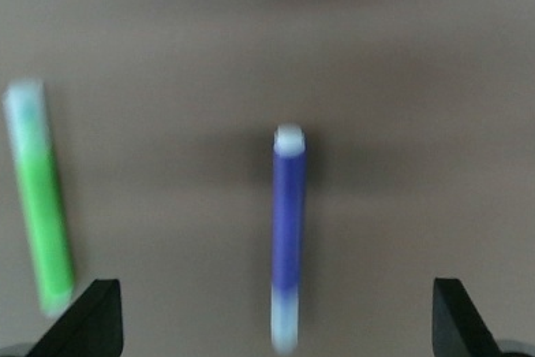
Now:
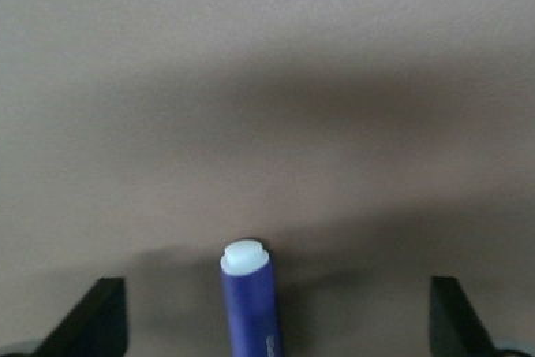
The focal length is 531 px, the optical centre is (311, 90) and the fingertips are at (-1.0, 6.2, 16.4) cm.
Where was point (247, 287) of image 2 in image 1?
[290, 167]
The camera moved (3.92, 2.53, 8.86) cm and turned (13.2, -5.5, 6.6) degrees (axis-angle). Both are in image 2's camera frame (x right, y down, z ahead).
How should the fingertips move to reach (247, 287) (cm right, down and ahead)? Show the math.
Same point in image 1: (290, 167)
Lens distortion: small
Without the rotation = (290, 167) rotated by (-13.2, 5.5, -6.6) degrees = (358, 298)
Parallax in x = 358 - 247 = 111 px
Pixels from centre = 358 - 311 = 47 px
Depth = (focal length × move right - pixels from centre × move ahead) / parallax = (531 × 3.92 - 47 × 8.86) / 111 = (2081.52 - 416.42) / 111 = 1665.1 / 111 = 15.0 cm
Right of the camera = (x - centre x) × depth / focal length = (247 - 311) × 15.0 / 531 = -1.8 cm
Down from the camera = (y - centre y) × depth / focal length = (287 - 90) × 15.0 / 531 = 5.6 cm
Offset = (right, down, depth) - fingertips = (-1.8, 5.6, 15.0) - (-1.0, 6.2, 16.4) = (-0.8, -0.6, -1.4) cm
Between the fingers? yes
